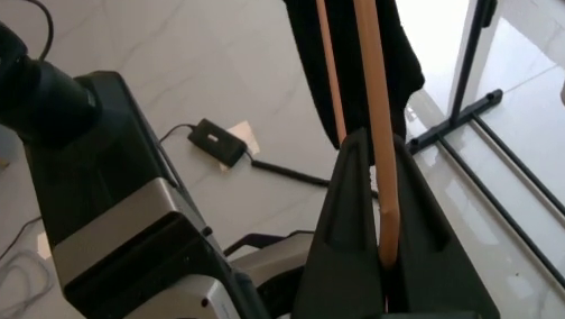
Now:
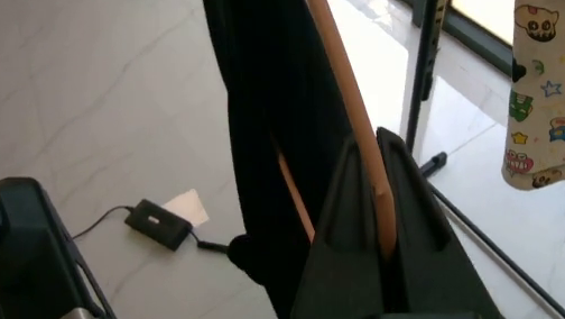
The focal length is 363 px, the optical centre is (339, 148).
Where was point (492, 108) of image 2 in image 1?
[557, 50]
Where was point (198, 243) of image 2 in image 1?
[253, 162]
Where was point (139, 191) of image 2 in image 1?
[200, 112]
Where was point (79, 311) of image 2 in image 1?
[160, 180]
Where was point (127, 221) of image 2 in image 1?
[189, 138]
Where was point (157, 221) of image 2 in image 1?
[216, 139]
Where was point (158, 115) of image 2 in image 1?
[216, 41]
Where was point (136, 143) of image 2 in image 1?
[196, 67]
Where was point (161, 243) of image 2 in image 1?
[220, 159]
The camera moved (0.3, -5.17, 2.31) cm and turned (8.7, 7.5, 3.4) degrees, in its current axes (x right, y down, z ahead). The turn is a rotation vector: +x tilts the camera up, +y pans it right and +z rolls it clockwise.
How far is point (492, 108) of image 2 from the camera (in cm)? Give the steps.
Same point in image 1: (557, 50)
Lens distortion: small
Without the rotation = (557, 50) rotated by (-8.7, -7.5, -3.4) degrees = (488, 101)
Shift in y = 101 - 108 = -7 px, too small to triangulate
Depth by eye ≈ 149.0 cm
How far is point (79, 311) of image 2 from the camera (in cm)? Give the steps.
Same point in image 1: (160, 180)
Lens distortion: too large to triangulate
Depth by eye ≈ 36.0 cm
